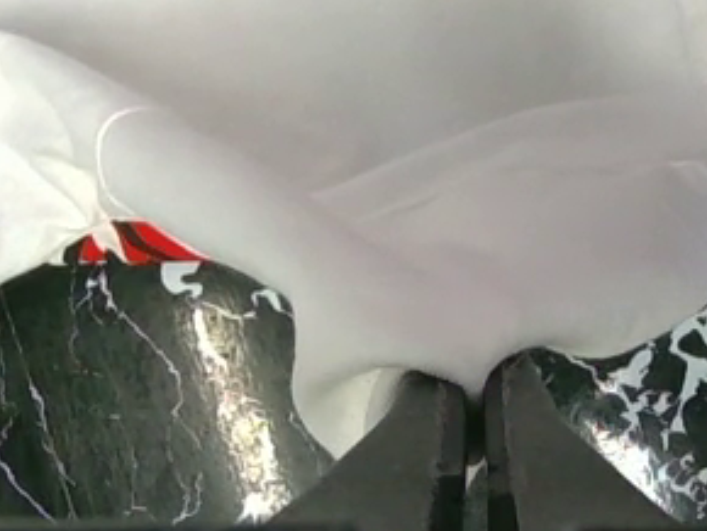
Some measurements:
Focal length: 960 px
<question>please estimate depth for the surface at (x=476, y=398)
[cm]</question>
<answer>around 11.9 cm</answer>
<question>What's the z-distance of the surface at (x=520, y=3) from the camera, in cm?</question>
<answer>around 36.2 cm</answer>
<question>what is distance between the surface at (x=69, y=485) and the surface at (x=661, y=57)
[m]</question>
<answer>around 0.296 m</answer>
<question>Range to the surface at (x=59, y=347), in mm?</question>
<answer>around 412 mm</answer>
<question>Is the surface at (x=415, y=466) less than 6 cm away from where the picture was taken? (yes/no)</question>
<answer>no</answer>
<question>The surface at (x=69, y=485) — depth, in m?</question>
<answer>around 0.416 m</answer>
